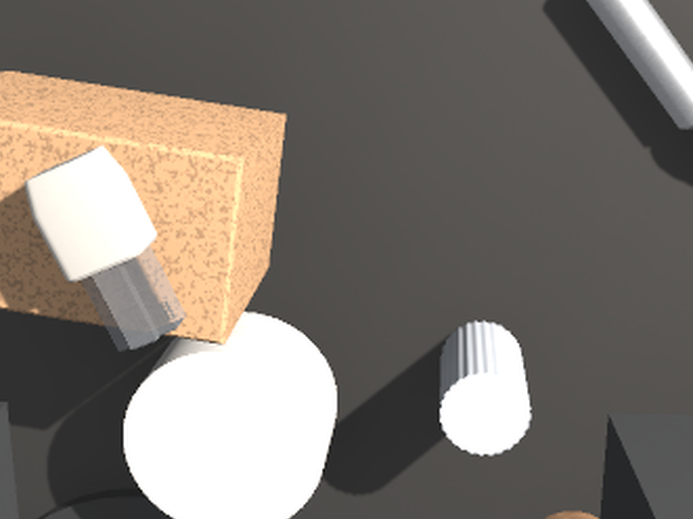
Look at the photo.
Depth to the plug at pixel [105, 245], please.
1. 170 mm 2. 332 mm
1. 170 mm

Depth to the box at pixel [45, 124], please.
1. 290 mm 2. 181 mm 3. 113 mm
2. 181 mm

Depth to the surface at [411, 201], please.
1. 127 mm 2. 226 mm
2. 226 mm

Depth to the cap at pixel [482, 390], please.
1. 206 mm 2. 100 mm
1. 206 mm

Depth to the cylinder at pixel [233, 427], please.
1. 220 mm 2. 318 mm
1. 220 mm

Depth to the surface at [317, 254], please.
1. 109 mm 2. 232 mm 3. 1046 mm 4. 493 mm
2. 232 mm

